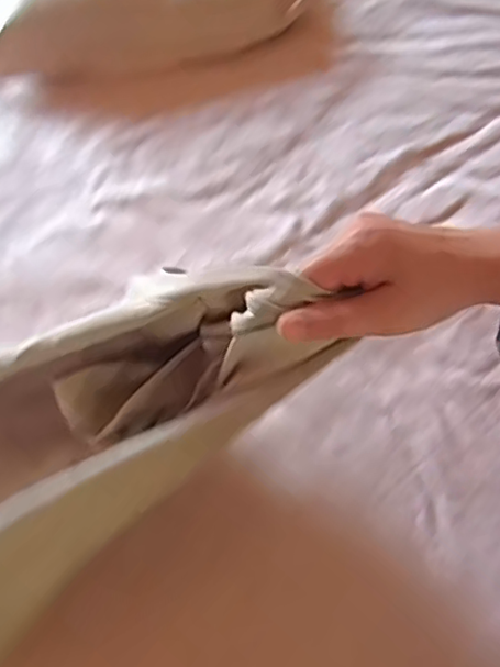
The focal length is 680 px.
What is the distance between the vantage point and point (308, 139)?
932 mm

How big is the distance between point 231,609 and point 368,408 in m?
0.250

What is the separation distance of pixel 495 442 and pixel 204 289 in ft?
1.607

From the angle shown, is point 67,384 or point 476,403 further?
point 476,403

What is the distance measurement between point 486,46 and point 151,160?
0.530 meters

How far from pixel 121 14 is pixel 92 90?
0.431 ft

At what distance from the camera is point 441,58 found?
957 millimetres

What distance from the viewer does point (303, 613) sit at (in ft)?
2.503

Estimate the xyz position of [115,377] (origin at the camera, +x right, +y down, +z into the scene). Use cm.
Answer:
(-10.2, 3.0, 56.0)

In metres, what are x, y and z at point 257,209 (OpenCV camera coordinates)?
(0.013, -0.173, 0.917)

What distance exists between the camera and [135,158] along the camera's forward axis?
0.954 m

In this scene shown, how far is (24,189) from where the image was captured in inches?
38.41

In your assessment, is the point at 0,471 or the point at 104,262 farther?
the point at 104,262

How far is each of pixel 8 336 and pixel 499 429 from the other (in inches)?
23.63

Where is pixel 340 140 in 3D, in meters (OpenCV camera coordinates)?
(0.129, -0.276, 0.925)

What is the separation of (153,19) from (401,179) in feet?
1.527

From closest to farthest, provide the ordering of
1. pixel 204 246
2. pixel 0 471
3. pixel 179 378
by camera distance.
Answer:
pixel 179 378 → pixel 0 471 → pixel 204 246

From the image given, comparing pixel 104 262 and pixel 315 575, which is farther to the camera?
pixel 104 262

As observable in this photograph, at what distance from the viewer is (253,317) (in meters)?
0.368

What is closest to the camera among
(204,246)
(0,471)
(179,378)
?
(179,378)

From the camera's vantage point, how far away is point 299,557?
777 millimetres

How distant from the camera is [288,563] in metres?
0.776

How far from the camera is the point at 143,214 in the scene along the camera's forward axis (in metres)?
0.935
